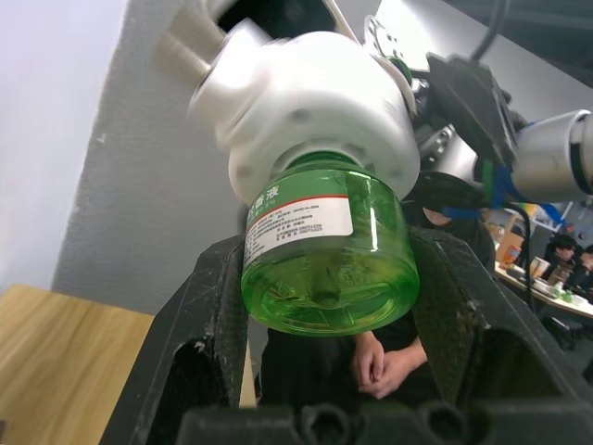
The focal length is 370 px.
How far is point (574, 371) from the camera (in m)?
0.064
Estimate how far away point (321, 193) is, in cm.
8.3
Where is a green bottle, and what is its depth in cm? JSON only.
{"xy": [327, 248], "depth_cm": 7.4}
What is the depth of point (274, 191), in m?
0.089
